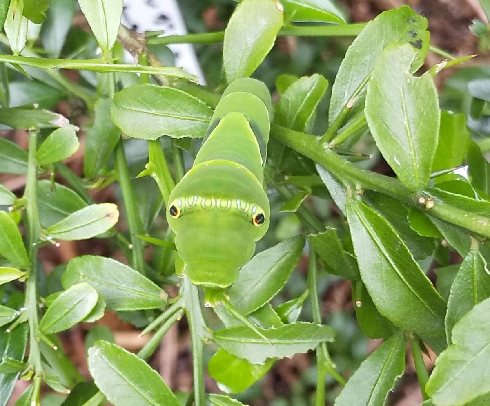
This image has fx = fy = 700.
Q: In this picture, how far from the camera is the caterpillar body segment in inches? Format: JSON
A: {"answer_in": 3.8}
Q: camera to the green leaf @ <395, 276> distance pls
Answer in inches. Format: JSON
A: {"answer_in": 4.1}
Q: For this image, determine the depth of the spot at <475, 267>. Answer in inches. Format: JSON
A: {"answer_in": 3.9}
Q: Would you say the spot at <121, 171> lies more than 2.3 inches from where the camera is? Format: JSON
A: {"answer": true}
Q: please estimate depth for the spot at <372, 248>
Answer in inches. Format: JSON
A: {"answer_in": 4.1}
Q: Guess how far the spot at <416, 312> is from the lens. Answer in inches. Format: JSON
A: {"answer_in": 4.1}
